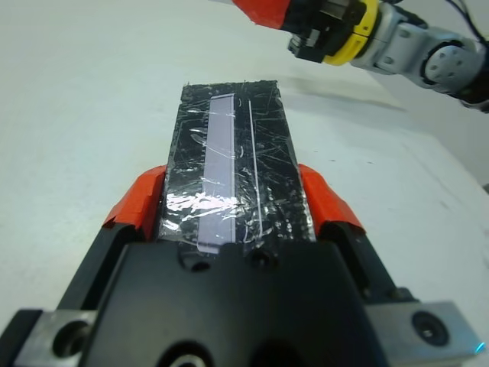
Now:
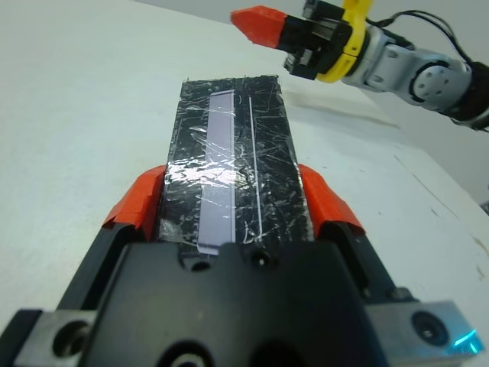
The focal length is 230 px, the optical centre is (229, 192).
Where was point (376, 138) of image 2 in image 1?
[384, 125]
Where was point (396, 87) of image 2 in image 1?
[407, 69]
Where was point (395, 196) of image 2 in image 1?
[404, 189]
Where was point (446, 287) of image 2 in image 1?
[454, 285]
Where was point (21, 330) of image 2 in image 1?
on the gripper
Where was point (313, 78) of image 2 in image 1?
[320, 61]
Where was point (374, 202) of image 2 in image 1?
[382, 195]
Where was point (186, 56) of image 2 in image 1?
[183, 37]
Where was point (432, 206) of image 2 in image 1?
[441, 199]
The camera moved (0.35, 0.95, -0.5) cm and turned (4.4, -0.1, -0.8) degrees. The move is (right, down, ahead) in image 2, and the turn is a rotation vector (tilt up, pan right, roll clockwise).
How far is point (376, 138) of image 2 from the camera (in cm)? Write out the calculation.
In image 1: (384, 125)
Lens distortion: small
With the camera's turn undone = (384, 125) rotated by (-4.4, 0.1, 0.8) degrees = (382, 146)
Disparity in y = 146 - 138 = 8 px, too small to triangulate
Depth by eye ≈ 25.0 cm
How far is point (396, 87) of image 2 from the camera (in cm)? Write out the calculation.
In image 1: (407, 69)
Lens distortion: small
With the camera's turn undone = (407, 69) rotated by (-4.4, 0.1, 0.8) degrees = (403, 93)
Disparity in x = 403 - 396 = 7 px, too small to triangulate
Depth by eye ≈ 24.5 cm
